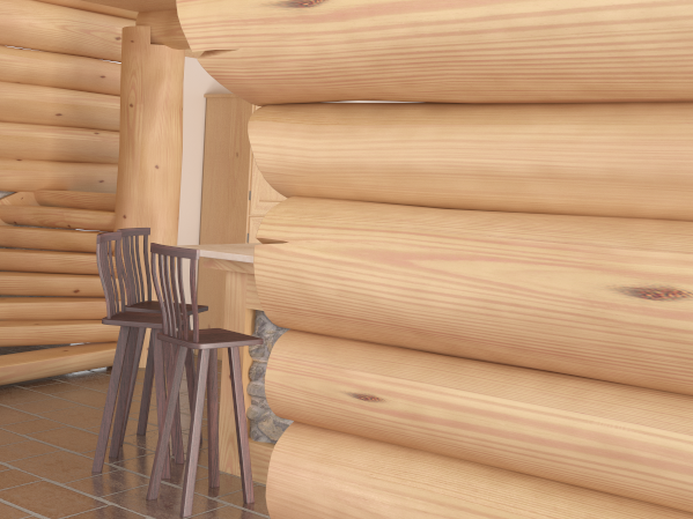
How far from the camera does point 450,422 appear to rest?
304 centimetres

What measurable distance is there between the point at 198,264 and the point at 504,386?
672 centimetres

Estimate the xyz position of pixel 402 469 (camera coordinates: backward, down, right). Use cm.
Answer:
(-317, 64, 17)

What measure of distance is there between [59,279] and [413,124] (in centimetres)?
589

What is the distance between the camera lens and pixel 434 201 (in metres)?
3.21

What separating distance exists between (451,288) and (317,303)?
51 centimetres

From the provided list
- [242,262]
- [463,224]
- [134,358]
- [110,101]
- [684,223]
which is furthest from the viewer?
[110,101]

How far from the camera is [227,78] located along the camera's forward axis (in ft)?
11.5

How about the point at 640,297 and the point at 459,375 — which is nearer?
the point at 640,297

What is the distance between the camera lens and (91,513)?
5034mm

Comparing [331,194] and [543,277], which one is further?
[331,194]

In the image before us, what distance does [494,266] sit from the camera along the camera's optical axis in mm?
2916

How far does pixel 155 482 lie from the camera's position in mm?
5298

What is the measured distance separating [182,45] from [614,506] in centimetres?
648

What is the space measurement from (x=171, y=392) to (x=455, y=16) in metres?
2.99

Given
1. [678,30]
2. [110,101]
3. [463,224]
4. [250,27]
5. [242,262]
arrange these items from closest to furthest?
[678,30] → [463,224] → [250,27] → [242,262] → [110,101]

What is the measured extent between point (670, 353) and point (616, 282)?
0.22 meters

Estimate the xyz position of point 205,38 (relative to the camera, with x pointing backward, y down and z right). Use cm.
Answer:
(-350, -77, -49)

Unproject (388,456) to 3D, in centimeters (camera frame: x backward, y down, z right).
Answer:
(-323, 61, 13)

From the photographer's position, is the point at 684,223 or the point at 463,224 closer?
the point at 684,223

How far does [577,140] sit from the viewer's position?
2876 mm

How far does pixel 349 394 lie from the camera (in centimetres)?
325

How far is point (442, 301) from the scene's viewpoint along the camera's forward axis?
3.00 meters
